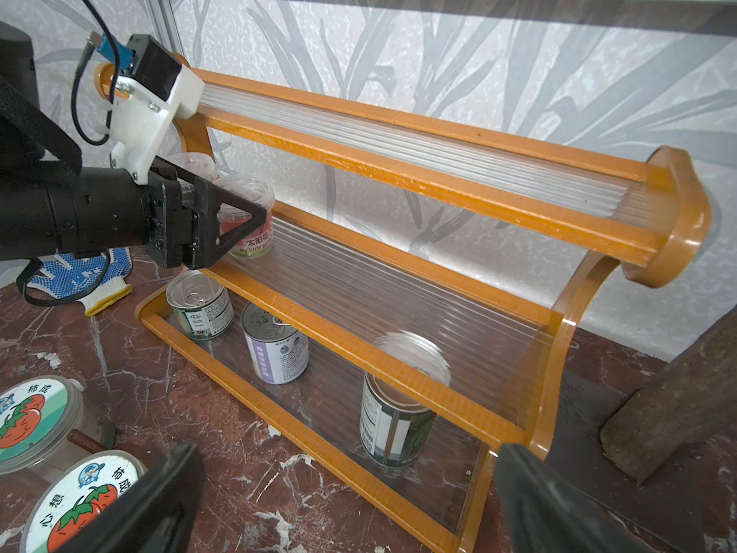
Input: Check: the spot at pixel (615,69) nearer than 21 inches to camera?
a) No
b) Yes
Output: b)
Input: I'd like the distance from the camera to the spot at pixel (630,322).
a) 5.6 inches
b) 20.3 inches
c) 38.7 inches
d) 10.6 inches
Output: b)
Input: How far does the spot at pixel (57,70) lie from the point of view of this shot?
a) 20.1 inches
b) 12.4 inches
Output: a)
Input: The spot at pixel (316,102) is it farther from camera than the spot at pixel (305,363)?
a) Yes
b) No
Output: b)
Input: What's the z-distance of the spot at pixel (580,426) from the camera?
a) 3.8 inches
b) 15.5 inches
c) 7.7 inches
Output: b)
Input: Please report the distance between the lens and the spot at pixel (448,480).
a) 13.5 inches
b) 7.9 inches
Output: a)
